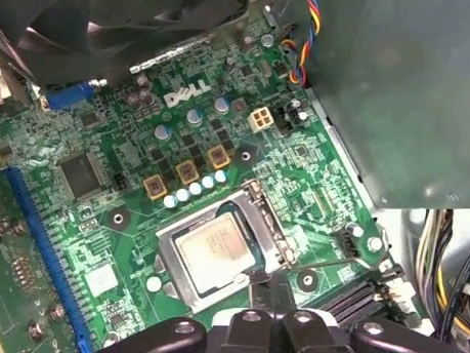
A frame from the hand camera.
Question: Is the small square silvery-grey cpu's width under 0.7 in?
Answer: no

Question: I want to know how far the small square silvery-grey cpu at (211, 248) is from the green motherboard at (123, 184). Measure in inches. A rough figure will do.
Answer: 2

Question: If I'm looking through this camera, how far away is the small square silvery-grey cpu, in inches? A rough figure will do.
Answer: 8

